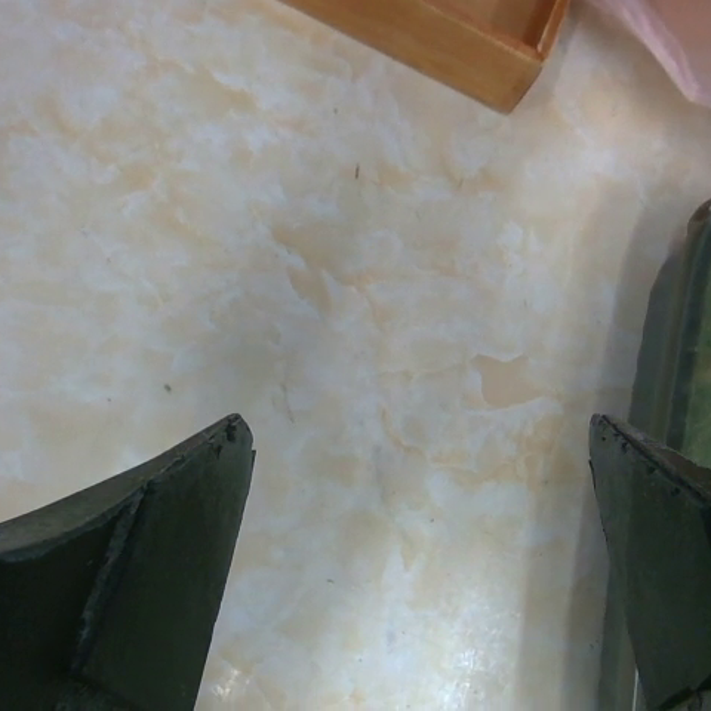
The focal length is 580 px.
Prompt: How far from the camera would you say the orange compartmented wooden tray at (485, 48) is?
Response: Looks like 278 mm.

Prompt: Should the TCP slide left or right to align with the orange compartmented wooden tray?
Response: The answer is right.

